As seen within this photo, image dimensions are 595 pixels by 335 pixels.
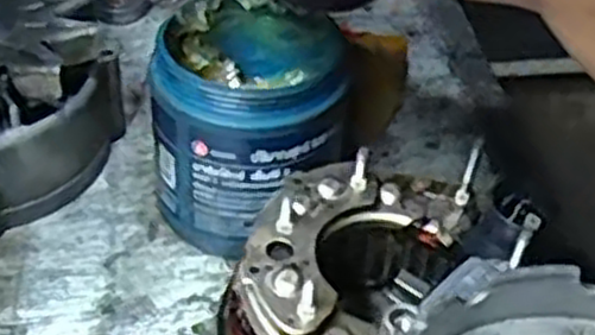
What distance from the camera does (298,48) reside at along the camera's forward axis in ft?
1.502

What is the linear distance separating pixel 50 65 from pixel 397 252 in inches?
7.13

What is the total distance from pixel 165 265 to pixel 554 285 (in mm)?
221

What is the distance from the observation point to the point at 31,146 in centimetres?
43.1

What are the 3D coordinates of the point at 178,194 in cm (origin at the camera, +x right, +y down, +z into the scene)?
(-5.5, 1.2, 42.8)

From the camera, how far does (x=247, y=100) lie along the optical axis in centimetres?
38.3

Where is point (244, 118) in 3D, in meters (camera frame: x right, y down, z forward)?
(-0.023, -0.021, 0.387)

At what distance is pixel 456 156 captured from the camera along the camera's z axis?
1.667 ft

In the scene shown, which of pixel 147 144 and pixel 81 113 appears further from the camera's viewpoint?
pixel 147 144

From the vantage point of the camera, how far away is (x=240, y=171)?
405 mm

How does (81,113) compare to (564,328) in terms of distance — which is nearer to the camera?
(564,328)

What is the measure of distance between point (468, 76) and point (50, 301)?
29.6 cm

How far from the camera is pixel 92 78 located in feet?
1.494

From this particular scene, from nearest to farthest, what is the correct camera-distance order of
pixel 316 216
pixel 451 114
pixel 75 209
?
pixel 316 216 < pixel 75 209 < pixel 451 114

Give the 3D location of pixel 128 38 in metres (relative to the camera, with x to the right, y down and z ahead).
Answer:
(-0.108, -0.083, 0.579)

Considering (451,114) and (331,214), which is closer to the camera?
(331,214)

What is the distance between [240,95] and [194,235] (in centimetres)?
9.1

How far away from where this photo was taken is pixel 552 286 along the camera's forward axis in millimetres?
272

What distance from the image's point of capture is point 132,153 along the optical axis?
0.499 meters

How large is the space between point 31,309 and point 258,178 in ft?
0.389

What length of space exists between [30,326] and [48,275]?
2.9 cm

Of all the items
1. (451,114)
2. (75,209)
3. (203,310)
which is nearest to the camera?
(203,310)

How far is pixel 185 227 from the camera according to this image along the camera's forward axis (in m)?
0.443
